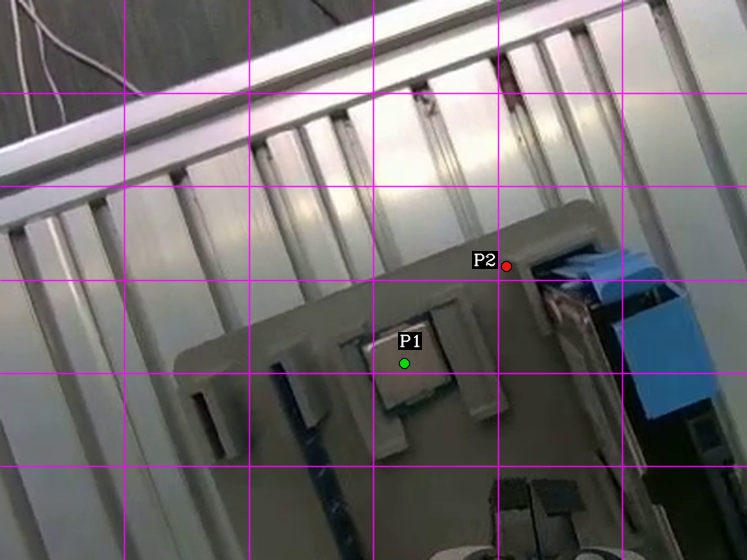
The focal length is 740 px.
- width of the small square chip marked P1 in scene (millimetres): 33
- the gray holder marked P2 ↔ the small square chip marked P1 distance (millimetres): 63
